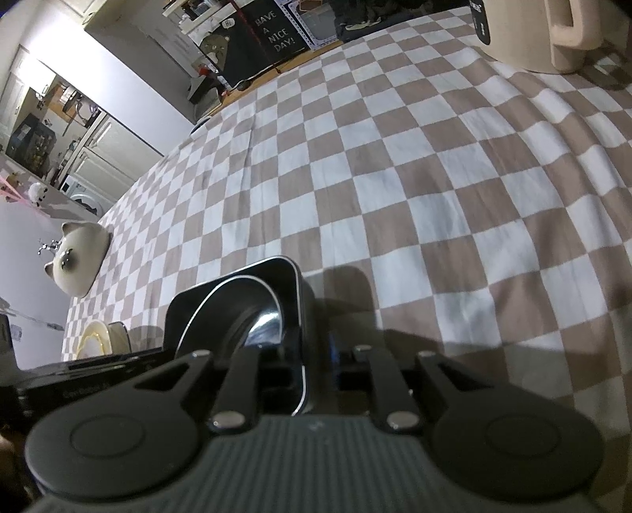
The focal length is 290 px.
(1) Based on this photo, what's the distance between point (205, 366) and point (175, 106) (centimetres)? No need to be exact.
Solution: 229 centimetres
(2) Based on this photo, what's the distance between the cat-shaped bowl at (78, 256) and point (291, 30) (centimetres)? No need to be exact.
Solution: 178 centimetres
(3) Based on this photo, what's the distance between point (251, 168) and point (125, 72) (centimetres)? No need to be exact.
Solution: 201 centimetres
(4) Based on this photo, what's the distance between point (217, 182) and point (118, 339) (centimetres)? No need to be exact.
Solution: 24 centimetres
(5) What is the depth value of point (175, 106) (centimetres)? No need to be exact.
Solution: 174 centimetres
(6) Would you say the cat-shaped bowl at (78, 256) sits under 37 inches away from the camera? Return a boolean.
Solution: True
